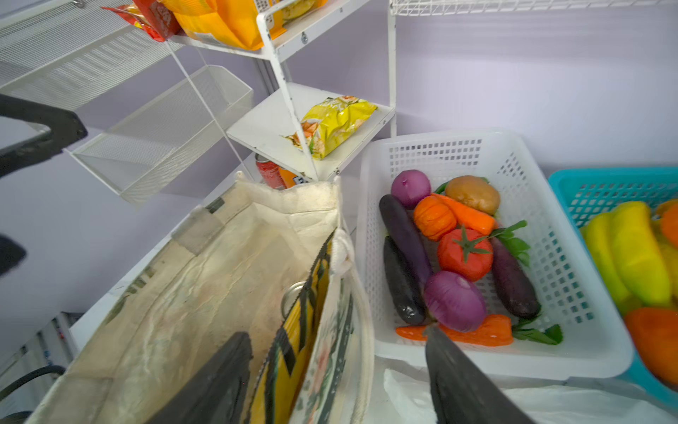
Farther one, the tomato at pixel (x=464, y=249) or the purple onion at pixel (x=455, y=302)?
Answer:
the tomato
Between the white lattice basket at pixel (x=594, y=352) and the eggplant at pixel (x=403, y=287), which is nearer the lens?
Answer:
the white lattice basket
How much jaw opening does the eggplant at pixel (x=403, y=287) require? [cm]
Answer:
4.1 centimeters
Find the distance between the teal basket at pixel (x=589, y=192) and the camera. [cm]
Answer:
34.4 centimeters
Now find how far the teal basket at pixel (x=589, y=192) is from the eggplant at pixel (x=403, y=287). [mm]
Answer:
300 millimeters
